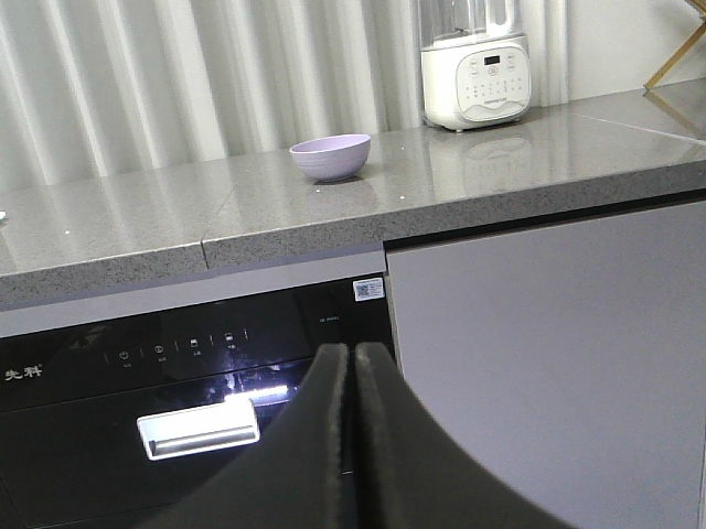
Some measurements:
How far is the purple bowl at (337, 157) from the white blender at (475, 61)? 0.402 m
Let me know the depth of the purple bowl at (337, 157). 0.848 m
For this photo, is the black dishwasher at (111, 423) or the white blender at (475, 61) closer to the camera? the black dishwasher
